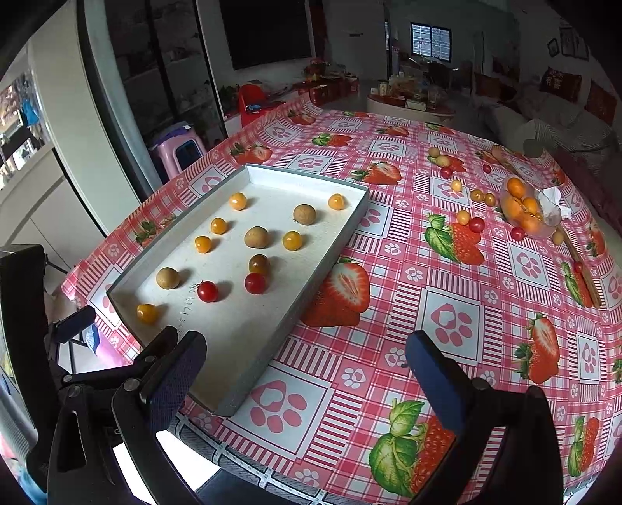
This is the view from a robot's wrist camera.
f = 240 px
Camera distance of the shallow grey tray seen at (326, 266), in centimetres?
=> Approximately 23.1 centimeters.
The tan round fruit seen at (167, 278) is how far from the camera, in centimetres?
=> Somewhere near 23.4 centimeters.
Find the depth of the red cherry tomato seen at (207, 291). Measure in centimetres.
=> 22.3 centimeters, roughly.
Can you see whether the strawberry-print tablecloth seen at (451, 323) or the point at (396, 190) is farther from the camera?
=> the point at (396, 190)
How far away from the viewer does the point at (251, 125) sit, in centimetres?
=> Roughly 44.2 centimeters.
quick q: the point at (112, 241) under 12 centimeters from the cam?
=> no
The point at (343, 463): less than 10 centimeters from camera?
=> no
